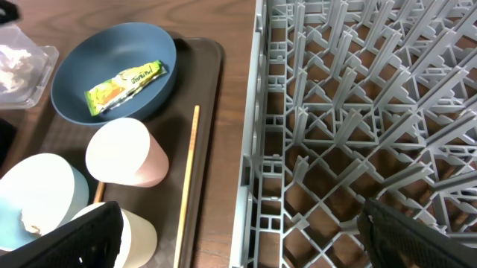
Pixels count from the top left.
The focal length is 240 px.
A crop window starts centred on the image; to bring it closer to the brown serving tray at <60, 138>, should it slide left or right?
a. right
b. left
b
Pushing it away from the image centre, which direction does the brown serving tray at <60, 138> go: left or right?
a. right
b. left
b
